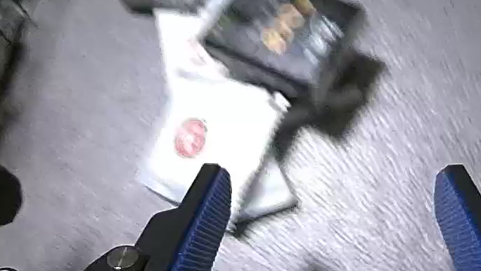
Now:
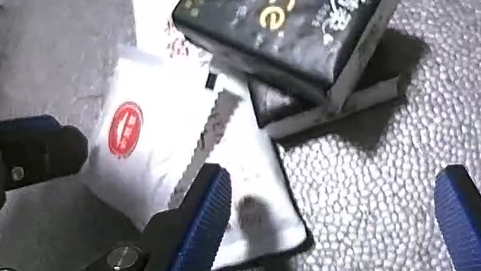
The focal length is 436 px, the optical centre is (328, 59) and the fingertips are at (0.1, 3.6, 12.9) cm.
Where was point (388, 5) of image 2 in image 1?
[354, 35]
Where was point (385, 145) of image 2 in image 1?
[351, 133]
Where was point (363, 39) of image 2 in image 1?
[336, 59]
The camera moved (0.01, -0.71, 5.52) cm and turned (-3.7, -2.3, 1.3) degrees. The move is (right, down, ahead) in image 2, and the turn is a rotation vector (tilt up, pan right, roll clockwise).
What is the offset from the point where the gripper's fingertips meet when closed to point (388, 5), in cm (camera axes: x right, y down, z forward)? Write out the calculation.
Same point in image 1: (354, 35)
Lens distortion: too large to triangulate
Depth by eye ≈ 12.4 cm
Right of the camera = (x - centre x) × depth / focal length = (388 - 328) × 12.4 / 436 = 1.7 cm
Down from the camera = (y - centre y) × depth / focal length = (5 - 59) × 12.4 / 436 = -1.5 cm
From the fingertips = (right, down, depth) - fingertips = (1.7, -1.5, 12.4) - (0.1, 3.6, 12.9) = (1.6, -5.1, -0.5) cm
Between the fingers? no
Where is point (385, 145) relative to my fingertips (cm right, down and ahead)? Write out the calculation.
Same point in image 1: (351, 133)
Lens distortion: small
Without the rotation = (351, 133) rotated by (3.7, 2.3, -1.3) degrees = (370, 104)
Parallax in y = 104 - 145 = -41 px
Pixels from centre = 104 - 59 = 45 px
Depth = (focal length × move down - pixels from centre × move ahead) / parallax = (436 × (-0.71) - 45 × 5.52) / (-41) = (-309.56 - 248.4) / (-41) = -557.96 / (-41) = 13.6 cm
Right of the camera = (x - centre x) × depth / focal length = (385 - 328) × 13.6 / 436 = 1.8 cm
Down from the camera = (y - centre y) × depth / focal length = (145 - 59) × 13.6 / 436 = 2.7 cm
From the fingertips = (right, down, depth) - fingertips = (1.8, 2.7, 13.6) - (0.1, 3.6, 12.9) = (1.7, -0.9, 0.7) cm
Between the fingers? maybe
